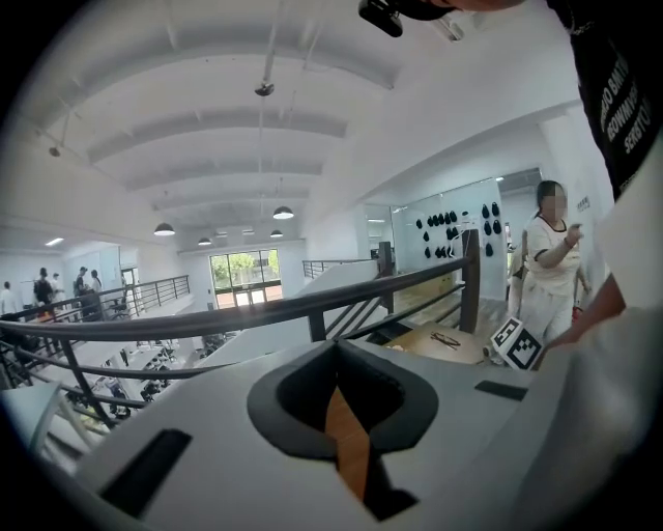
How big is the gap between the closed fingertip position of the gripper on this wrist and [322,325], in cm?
54.5

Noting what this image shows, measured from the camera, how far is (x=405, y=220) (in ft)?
13.162

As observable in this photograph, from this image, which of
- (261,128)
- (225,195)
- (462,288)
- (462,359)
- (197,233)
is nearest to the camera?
(462,359)

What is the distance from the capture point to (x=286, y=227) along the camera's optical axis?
6.090m

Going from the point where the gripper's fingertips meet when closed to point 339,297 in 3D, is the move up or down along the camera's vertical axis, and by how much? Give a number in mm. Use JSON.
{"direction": "down", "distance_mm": 83}

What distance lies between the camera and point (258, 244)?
573.8 centimetres

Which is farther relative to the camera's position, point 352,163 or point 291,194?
point 291,194

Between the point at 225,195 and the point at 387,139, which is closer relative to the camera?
the point at 387,139

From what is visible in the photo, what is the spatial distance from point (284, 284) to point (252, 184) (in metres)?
3.846

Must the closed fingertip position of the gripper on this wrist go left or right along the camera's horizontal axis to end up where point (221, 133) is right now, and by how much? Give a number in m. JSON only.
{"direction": "left", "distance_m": 2.119}

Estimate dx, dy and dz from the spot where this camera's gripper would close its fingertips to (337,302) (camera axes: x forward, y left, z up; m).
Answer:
(0.511, -0.010, -0.104)

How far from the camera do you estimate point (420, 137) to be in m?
1.452

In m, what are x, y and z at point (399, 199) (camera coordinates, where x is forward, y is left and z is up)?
(3.595, -1.665, 1.596)

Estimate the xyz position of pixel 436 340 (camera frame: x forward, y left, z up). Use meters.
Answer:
(0.584, -0.463, -0.345)

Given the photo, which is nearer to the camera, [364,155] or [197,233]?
[364,155]

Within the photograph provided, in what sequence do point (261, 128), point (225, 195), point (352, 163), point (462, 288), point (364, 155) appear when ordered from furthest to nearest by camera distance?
point (225, 195) > point (352, 163) > point (364, 155) > point (261, 128) > point (462, 288)

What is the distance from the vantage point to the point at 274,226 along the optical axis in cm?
590.3

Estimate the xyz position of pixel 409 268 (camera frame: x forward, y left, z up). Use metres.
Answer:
(4.123, -2.149, -0.132)

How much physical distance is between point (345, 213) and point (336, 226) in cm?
57.9

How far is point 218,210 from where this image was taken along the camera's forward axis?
15.788ft

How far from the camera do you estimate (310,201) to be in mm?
5239

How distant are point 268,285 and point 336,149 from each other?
526.6 centimetres

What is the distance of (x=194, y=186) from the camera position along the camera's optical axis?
10.684 feet

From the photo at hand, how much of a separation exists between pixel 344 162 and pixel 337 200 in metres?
0.903

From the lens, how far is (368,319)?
2.475 meters

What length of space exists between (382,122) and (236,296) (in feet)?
22.515

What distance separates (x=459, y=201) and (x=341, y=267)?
9.383ft
